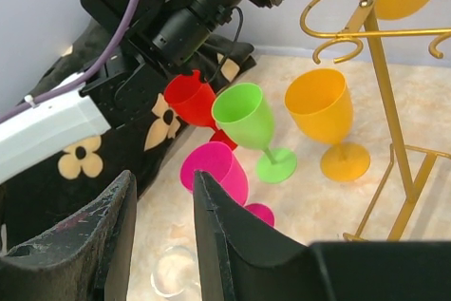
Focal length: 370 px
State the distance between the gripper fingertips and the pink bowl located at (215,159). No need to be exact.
About 0.39 meters.
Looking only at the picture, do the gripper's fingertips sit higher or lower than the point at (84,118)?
Lower.
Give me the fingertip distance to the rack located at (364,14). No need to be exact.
About 0.23 meters.
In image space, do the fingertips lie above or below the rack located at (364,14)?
Below.
